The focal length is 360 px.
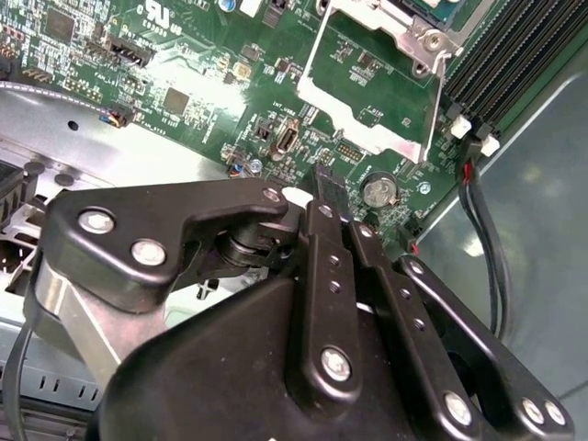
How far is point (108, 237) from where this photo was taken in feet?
0.228

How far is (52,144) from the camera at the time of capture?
20.9cm

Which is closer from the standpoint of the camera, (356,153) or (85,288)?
(85,288)

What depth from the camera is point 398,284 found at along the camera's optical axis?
101mm

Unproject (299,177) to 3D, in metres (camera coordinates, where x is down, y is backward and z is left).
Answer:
(-0.024, -0.211, -0.004)

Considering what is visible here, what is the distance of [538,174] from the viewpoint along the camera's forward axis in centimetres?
17.1

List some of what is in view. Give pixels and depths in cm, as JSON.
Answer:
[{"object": "green motherboard", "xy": [202, 101], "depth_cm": 18.5}]

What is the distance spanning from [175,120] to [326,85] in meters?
0.081

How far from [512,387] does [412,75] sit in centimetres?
14.6

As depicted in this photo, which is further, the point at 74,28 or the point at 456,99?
the point at 456,99

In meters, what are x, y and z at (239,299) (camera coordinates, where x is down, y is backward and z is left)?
(0.017, -0.078, 0.011)

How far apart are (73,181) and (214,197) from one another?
16.7 centimetres

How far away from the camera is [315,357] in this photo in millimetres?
63

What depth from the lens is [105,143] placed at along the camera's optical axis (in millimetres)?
210

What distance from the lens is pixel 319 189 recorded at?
0.477 feet

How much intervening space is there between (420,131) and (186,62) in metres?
0.126

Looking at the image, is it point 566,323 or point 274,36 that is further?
point 274,36

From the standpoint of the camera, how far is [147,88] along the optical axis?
18.1 cm
